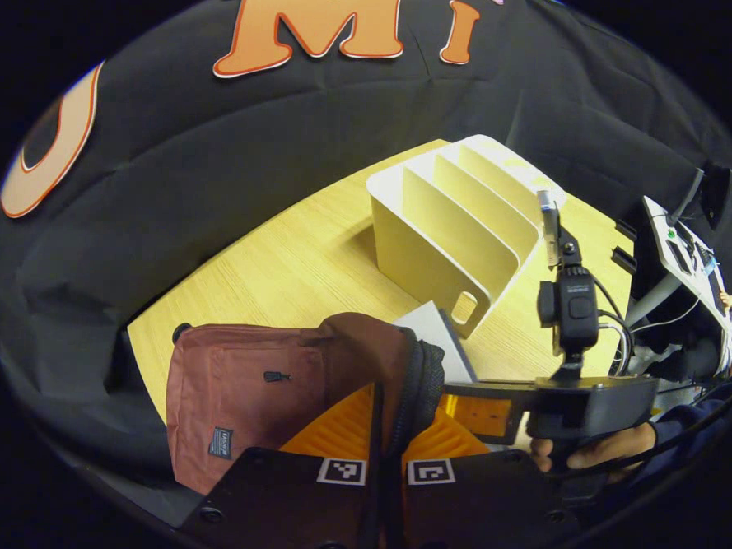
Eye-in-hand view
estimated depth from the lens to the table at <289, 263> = 0.483 m.
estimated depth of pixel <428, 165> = 0.400 m.
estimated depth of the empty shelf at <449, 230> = 0.382 m.
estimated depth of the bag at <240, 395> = 0.258 m.
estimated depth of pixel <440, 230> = 0.398 m.
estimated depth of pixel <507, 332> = 0.381 m.
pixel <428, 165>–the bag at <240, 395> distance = 0.473 m.
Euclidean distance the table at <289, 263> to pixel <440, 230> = 0.281 m.
